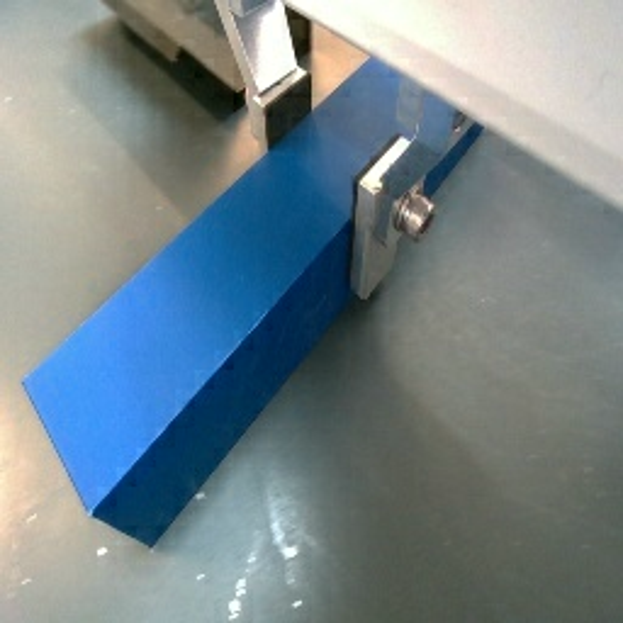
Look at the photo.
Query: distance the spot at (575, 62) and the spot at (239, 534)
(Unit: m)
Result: About 0.115 meters
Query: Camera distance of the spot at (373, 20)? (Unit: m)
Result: About 0.067 meters
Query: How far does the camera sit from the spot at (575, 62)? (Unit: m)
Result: About 0.048 meters
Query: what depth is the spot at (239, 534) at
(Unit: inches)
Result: About 4.6 inches
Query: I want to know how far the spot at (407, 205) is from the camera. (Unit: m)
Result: About 0.112 meters
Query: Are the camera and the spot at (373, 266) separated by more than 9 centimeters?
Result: Yes
